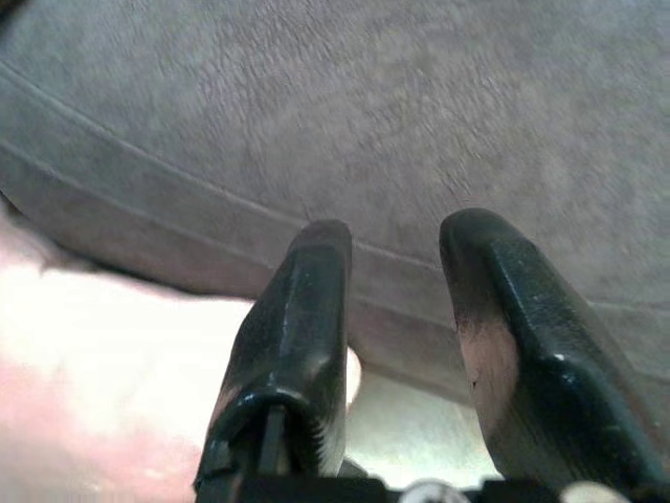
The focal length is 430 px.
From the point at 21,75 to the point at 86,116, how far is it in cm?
3.9

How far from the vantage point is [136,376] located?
27.1 cm

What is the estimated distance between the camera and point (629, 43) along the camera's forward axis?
21.3 centimetres

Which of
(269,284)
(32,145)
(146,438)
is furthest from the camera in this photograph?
(146,438)

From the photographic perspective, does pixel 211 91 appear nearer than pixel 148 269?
Yes

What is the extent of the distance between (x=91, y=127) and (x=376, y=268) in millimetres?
165

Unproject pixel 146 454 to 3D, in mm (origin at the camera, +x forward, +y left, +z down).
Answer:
(273, 122, 137)

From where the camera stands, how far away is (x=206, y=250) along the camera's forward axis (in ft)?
0.832

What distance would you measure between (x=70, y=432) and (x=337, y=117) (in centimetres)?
26.1

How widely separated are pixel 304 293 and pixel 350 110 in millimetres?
156

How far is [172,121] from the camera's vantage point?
8.34 inches

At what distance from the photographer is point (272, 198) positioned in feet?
0.711

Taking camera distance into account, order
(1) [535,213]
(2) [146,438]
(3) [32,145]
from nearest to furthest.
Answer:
(1) [535,213]
(3) [32,145]
(2) [146,438]

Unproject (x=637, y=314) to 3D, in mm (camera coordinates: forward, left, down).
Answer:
(209, -150, 36)

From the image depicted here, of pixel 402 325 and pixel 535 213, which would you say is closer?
pixel 535 213

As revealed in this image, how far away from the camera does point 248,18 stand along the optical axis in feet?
0.698

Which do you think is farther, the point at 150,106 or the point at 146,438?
the point at 146,438

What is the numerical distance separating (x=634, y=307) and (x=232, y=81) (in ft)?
0.744

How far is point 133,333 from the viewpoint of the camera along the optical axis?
0.914ft

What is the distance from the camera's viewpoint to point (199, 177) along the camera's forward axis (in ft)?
0.720

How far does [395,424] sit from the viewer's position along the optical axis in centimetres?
55.4

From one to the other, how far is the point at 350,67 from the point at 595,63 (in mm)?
121

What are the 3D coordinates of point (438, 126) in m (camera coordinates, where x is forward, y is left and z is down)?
(0.200, -0.049, -0.055)
